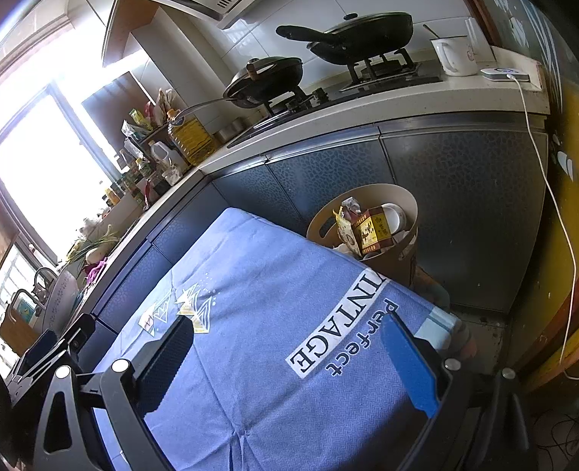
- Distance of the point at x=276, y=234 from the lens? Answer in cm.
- 41.5 cm
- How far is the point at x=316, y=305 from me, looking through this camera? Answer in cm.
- 27.8 cm
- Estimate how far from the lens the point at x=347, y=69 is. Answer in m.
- 0.767 m
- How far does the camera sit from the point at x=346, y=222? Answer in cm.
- 38.4 cm
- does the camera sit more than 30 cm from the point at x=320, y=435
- no
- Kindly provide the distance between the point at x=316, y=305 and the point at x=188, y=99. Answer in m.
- 1.301 m
